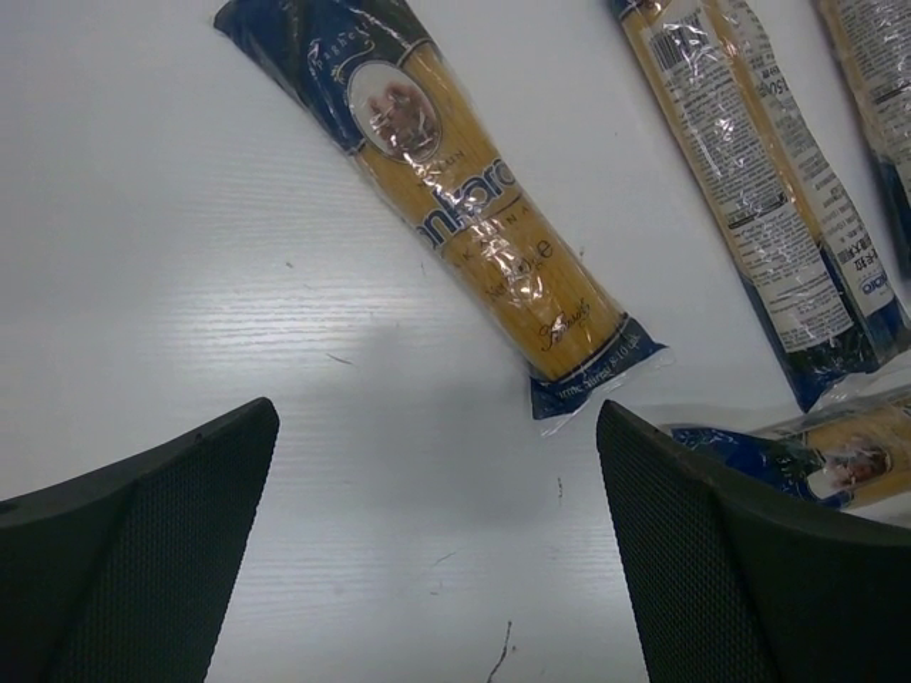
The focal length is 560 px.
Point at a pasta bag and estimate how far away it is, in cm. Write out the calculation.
Pixel: (830, 312)
Endpoints: (710, 206), (822, 153)
Apparent size = sqrt((822 - 710)^2 + (206 - 153)^2) = 124 px
Actual size: about 6.9 cm
Depth = focal length * actual size / apparent size = 560 * 6.9 / 124 = 31.2 cm
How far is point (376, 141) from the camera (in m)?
0.280
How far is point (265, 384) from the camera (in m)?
0.302
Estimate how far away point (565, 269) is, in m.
0.290
